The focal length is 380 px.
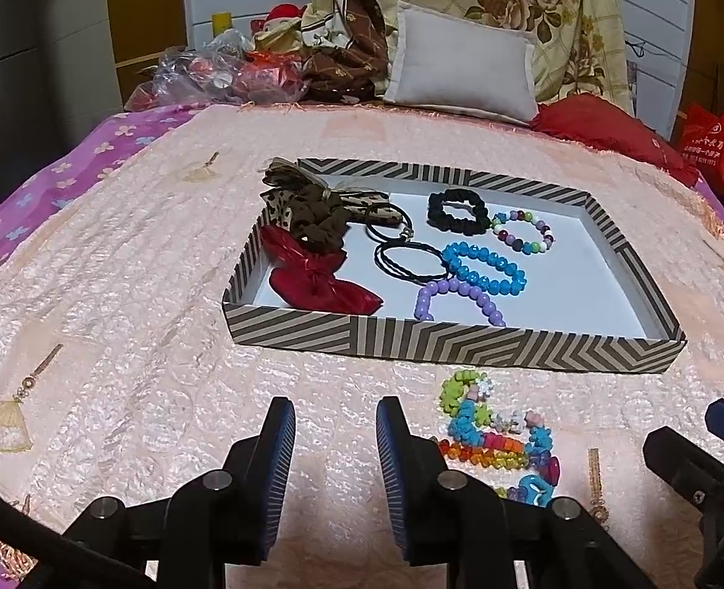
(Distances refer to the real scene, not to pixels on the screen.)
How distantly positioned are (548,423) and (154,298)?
297 millimetres

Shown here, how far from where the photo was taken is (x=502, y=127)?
64.7 cm

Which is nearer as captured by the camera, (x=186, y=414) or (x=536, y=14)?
(x=186, y=414)

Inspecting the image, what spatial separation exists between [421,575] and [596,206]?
1.259ft

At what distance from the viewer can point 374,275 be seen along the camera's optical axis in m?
0.295

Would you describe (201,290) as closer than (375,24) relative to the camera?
Yes

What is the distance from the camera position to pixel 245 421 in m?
0.197

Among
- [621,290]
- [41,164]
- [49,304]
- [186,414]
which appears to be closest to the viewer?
[186,414]

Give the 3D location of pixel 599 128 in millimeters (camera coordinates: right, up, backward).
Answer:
(524, 366, -656)

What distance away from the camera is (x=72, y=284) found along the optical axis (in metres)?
0.278

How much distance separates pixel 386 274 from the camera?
29.6 cm

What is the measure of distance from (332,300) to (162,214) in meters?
0.253

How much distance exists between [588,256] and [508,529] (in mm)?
348

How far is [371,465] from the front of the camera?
0.600 ft

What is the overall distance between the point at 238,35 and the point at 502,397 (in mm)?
1110

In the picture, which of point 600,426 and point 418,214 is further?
point 418,214

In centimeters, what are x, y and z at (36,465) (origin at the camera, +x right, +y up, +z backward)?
(-19.9, -10.4, -15.0)

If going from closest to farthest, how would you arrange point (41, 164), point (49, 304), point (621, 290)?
point (49, 304)
point (621, 290)
point (41, 164)

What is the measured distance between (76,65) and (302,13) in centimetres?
100.9

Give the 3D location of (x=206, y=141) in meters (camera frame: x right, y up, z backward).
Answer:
(-0.244, 0.247, -0.537)

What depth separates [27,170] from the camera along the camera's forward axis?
89.0 centimetres

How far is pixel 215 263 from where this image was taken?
0.997 feet

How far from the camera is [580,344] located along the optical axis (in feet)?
0.687
